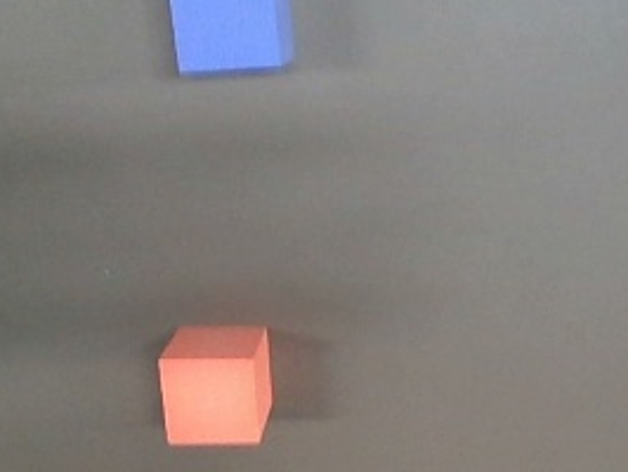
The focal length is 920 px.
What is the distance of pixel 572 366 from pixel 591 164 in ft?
0.47

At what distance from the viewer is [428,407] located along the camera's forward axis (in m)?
0.64

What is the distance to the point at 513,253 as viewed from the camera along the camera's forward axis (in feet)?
1.97

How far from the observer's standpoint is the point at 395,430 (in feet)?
2.13

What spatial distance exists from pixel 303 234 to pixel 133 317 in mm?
135

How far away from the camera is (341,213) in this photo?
24.01 inches

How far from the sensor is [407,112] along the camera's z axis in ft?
1.92

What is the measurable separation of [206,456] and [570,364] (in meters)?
0.27

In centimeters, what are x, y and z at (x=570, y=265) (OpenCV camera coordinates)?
(17.2, 2.0, 59.9)

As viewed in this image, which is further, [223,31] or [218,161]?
[218,161]

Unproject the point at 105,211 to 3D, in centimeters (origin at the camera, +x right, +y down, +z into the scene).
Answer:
(-13.8, -1.6, 63.0)

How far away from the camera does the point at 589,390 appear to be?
621mm

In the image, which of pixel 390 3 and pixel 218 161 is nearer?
pixel 390 3

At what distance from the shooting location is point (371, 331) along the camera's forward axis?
63.0cm

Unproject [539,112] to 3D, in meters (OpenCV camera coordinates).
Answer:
(0.144, -0.079, 0.575)

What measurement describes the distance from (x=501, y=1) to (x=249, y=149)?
0.19m

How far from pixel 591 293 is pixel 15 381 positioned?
412mm

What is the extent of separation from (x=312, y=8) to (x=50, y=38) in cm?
16.8

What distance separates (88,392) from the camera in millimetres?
669

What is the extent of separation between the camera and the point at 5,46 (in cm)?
60.8
